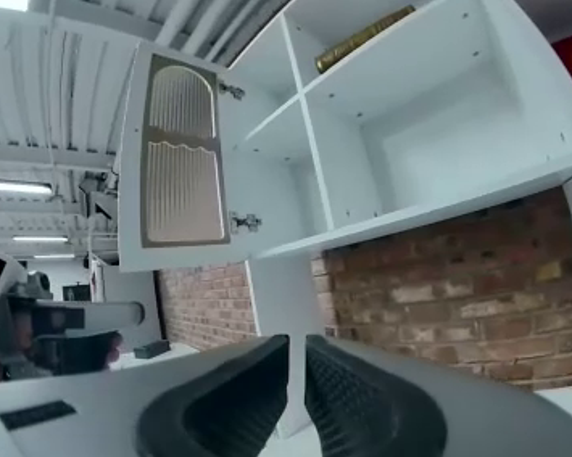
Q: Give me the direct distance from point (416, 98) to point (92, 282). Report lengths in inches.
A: 115.1
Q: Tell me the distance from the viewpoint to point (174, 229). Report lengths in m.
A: 0.526
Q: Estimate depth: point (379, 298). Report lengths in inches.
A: 26.6
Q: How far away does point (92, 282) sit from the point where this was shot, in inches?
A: 83.2
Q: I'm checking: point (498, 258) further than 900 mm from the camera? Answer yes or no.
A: No.
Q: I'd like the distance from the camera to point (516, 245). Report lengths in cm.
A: 41.9
